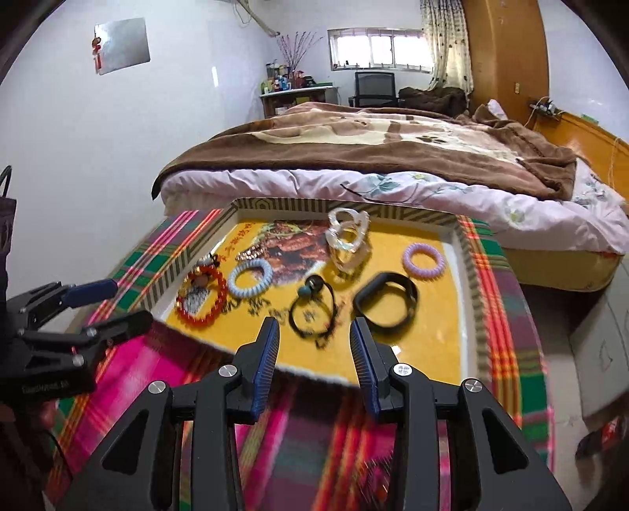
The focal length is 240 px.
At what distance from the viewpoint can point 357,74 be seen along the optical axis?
1.95 meters

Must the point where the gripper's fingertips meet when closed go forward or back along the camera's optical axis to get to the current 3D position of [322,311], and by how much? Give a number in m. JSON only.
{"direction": "forward", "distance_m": 0.093}

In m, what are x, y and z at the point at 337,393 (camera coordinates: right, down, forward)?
(0.019, 0.099, 0.166)

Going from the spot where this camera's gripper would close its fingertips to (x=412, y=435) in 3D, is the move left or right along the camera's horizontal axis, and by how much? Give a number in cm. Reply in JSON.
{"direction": "right", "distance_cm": 2.6}

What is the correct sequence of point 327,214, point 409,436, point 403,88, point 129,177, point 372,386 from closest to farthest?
point 409,436 < point 372,386 < point 327,214 < point 129,177 < point 403,88

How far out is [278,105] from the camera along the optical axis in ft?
7.32

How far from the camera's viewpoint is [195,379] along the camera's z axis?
18.2 cm

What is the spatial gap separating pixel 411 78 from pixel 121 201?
279.9 centimetres

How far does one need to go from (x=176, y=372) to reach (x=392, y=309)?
0.701ft

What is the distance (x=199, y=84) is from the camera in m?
1.33

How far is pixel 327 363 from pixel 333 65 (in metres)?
2.94

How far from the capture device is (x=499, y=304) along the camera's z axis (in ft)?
0.65

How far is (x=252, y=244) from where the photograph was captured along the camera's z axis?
316 millimetres

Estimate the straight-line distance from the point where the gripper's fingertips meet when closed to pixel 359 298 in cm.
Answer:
9.0

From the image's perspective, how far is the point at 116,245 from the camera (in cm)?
106.3

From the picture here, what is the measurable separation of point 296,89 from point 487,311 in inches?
102.05

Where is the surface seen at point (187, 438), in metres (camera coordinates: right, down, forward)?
(-0.101, 0.141, 0.138)

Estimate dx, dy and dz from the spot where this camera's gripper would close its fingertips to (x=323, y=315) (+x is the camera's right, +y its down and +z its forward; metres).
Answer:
(0.009, 0.011, 0.089)

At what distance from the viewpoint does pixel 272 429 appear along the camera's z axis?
14.8cm

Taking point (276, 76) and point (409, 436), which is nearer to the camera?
point (409, 436)

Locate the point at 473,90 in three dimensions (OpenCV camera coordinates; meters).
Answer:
(1.589, -1.707, 1.511)

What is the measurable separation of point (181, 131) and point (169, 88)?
0.35 metres

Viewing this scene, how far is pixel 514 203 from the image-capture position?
18.01 inches

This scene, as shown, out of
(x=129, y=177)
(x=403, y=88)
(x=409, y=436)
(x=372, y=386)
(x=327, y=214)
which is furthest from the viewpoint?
(x=403, y=88)

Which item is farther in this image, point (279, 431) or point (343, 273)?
point (343, 273)

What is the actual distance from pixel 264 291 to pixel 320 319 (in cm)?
6.9

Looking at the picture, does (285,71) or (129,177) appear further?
(285,71)
